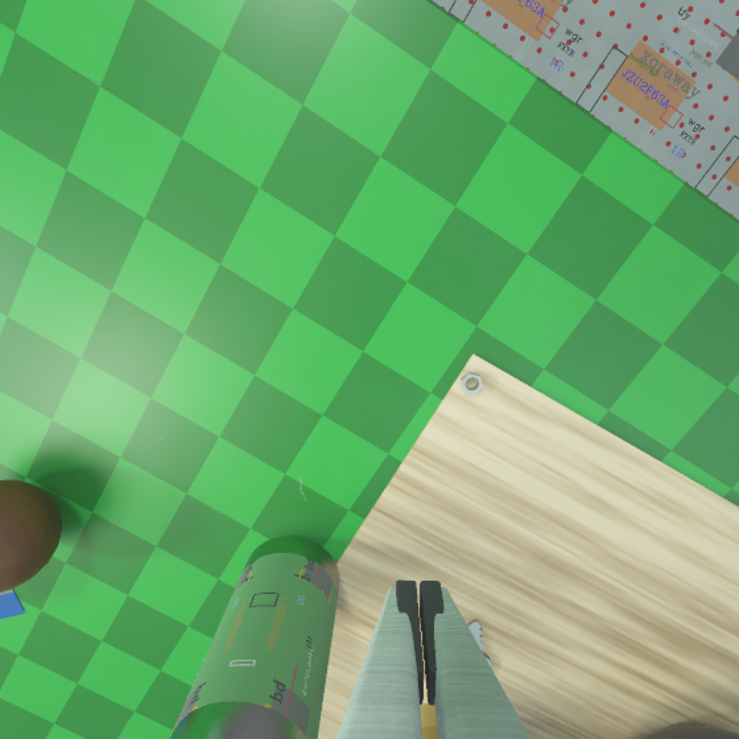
[INFO] farthest of the bottle @ (268, 649) and the nut @ (474, 388): the nut
[INFO] measured depth of point (321, 483): 267 millimetres
[INFO] distance the nut @ (474, 388) to the bottle @ (268, 649): 149 millimetres
